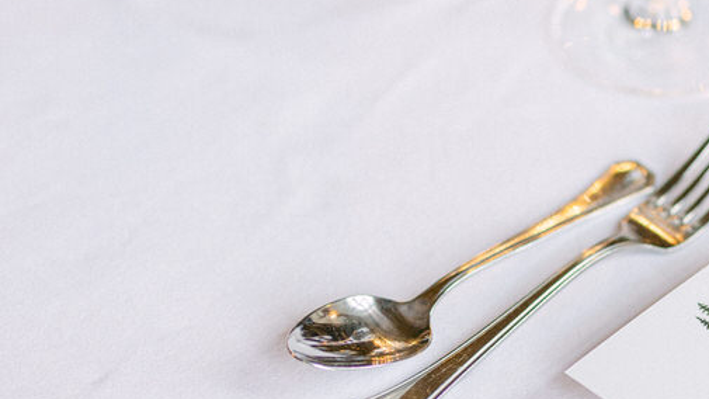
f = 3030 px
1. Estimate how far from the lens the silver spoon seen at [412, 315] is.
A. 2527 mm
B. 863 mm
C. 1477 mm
B
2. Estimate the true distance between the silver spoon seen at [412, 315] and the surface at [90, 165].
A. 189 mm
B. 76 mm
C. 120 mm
C
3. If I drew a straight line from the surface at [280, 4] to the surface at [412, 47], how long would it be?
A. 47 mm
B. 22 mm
A
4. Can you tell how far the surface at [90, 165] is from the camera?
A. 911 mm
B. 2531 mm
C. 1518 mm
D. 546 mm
A
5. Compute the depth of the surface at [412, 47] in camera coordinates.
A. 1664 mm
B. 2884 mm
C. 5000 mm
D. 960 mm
D
